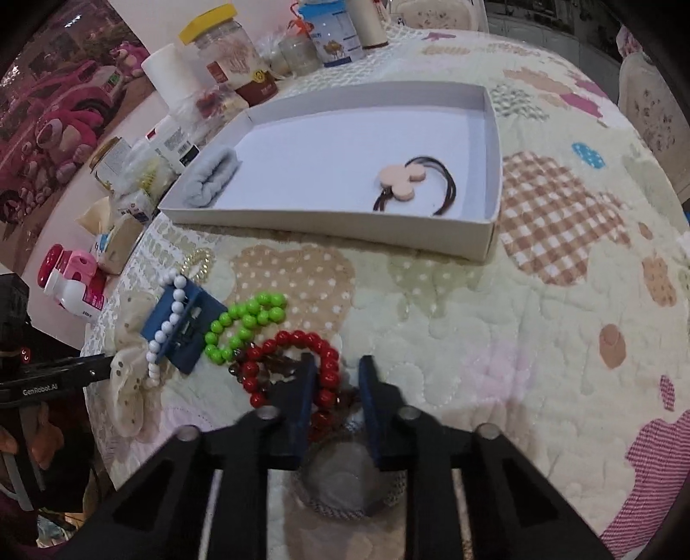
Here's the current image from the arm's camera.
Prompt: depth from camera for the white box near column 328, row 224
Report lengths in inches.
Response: 6.3

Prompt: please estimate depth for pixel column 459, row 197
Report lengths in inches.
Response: 6.2

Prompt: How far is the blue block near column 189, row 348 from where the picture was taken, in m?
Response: 0.170

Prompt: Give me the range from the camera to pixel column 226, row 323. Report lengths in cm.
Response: 17.5

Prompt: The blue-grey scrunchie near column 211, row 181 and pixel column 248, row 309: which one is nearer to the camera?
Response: pixel column 248, row 309

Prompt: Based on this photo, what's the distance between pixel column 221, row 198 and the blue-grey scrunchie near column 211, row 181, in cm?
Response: 2.3

